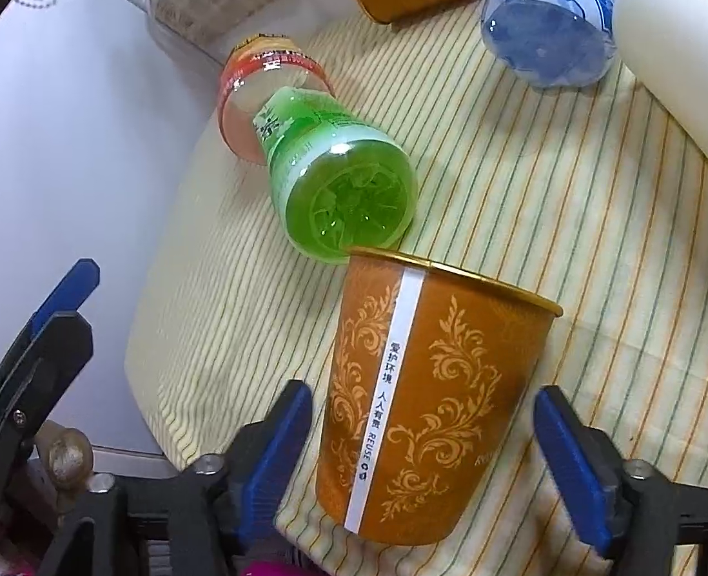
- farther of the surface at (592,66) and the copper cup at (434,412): The surface at (592,66).
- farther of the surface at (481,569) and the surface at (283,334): The surface at (283,334).
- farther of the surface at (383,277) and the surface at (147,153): The surface at (147,153).
